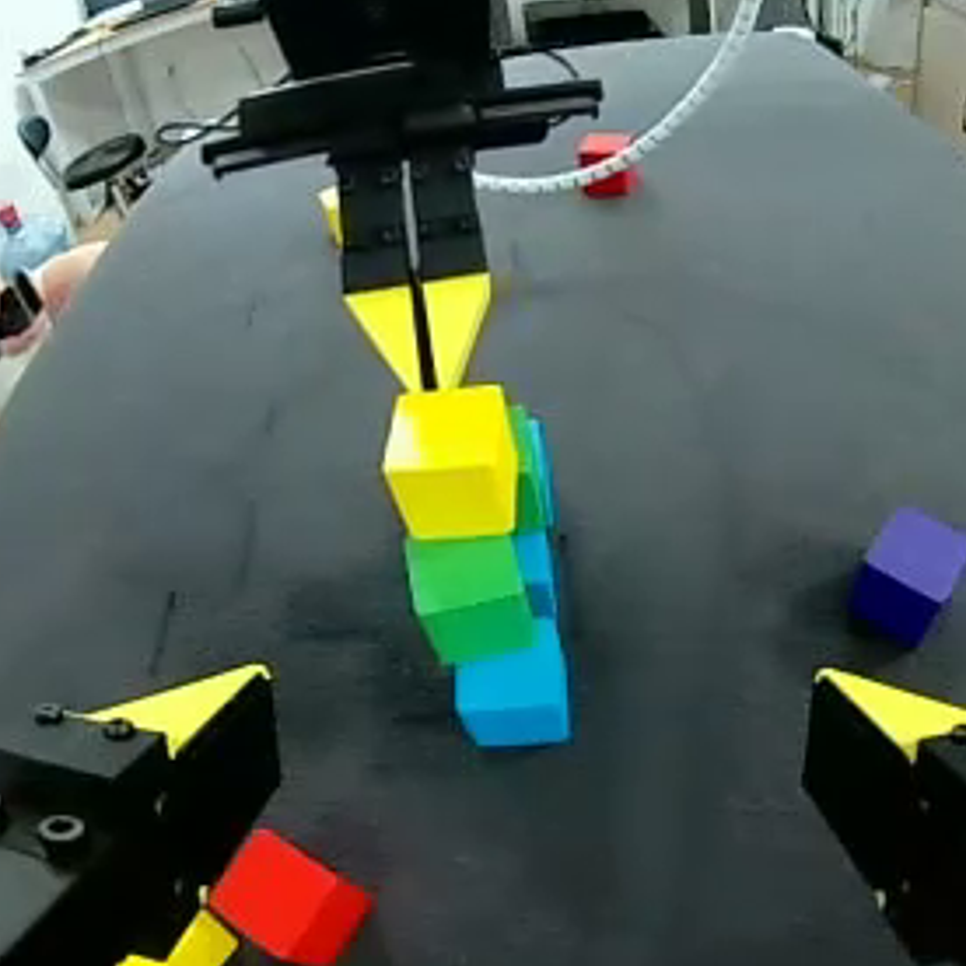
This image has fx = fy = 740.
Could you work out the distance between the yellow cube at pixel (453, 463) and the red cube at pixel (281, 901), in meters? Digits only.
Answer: 0.133
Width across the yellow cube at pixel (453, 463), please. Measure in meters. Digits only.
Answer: 0.034
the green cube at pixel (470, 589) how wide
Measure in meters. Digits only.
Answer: 0.030
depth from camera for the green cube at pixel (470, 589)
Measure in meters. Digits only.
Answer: 0.194
